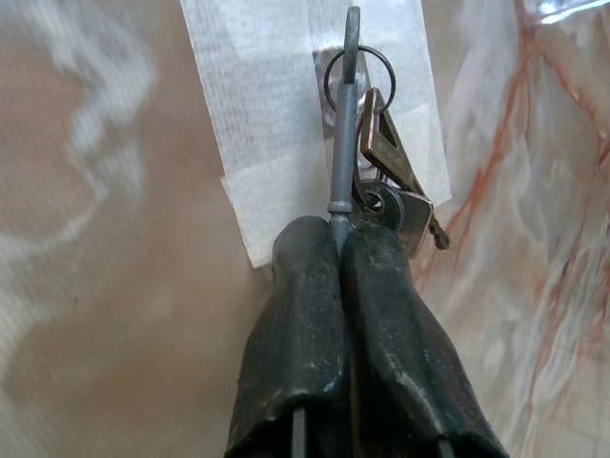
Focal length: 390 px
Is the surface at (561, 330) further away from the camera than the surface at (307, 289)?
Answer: Yes.
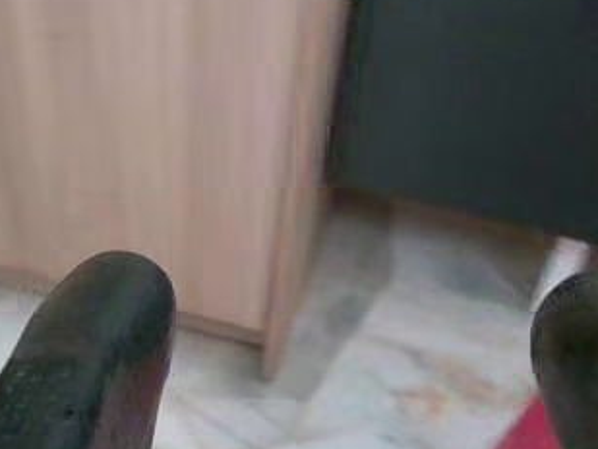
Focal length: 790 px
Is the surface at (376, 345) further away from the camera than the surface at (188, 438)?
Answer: Yes.
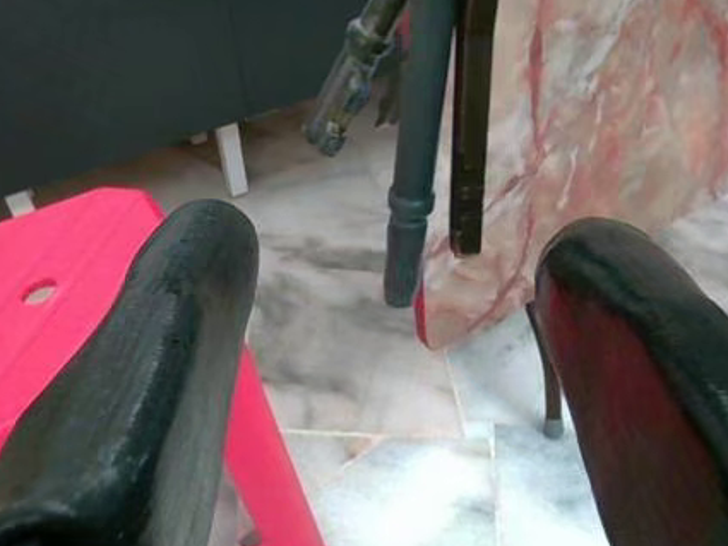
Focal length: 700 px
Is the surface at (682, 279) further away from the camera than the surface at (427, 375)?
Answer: No.
